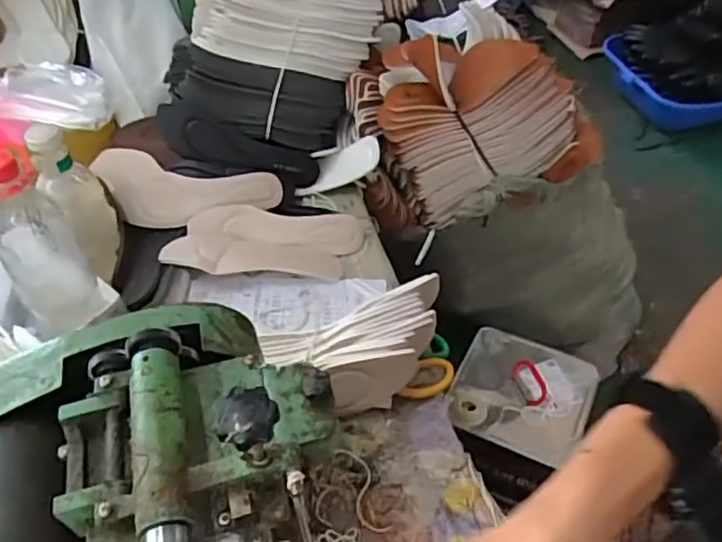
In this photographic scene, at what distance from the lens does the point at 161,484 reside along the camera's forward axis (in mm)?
412

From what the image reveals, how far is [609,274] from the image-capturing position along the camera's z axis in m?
1.300

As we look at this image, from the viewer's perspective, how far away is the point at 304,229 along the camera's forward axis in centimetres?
90.9

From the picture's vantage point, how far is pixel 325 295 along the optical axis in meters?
0.865

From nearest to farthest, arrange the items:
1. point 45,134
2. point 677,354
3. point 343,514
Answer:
1. point 677,354
2. point 343,514
3. point 45,134

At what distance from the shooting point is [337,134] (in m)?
1.002

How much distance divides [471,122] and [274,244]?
0.329 metres

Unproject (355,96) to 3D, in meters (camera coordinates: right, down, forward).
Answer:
(-0.009, -0.260, 0.971)

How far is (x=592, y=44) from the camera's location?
2.472 metres

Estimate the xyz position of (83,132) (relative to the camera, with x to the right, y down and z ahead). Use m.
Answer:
(-0.422, -0.210, 0.988)

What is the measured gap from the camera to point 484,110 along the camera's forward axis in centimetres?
90.5

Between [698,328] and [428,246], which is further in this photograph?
[428,246]

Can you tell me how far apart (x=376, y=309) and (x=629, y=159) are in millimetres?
1682

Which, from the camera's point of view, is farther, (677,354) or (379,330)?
(379,330)

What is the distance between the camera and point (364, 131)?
0.979 metres

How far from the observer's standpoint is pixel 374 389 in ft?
2.302

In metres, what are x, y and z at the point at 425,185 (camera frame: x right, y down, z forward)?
(0.101, -0.134, 1.016)

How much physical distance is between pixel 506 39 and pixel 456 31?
14.4 centimetres

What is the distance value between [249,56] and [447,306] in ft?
1.942

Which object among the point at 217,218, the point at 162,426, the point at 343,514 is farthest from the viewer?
the point at 217,218

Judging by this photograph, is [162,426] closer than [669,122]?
Yes

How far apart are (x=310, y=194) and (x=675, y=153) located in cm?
159.6

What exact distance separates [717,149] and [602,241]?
115.5cm
